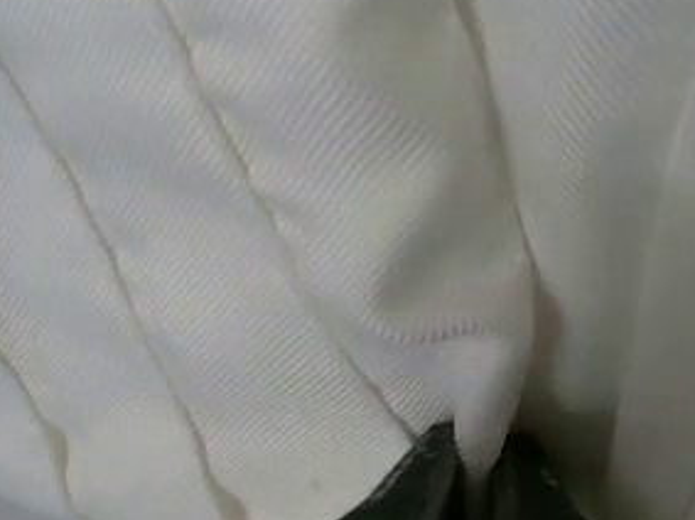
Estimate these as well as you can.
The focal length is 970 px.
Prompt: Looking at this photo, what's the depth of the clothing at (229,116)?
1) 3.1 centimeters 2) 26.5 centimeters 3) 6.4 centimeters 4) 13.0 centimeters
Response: 4

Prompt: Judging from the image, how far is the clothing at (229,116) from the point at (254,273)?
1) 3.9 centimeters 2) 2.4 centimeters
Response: 2

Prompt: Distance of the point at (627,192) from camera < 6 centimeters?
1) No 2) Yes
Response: 1

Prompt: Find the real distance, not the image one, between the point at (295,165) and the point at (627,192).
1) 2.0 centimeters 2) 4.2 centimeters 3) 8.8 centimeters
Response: 2

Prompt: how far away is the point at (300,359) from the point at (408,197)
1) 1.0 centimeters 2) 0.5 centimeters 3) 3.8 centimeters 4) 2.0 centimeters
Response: 3

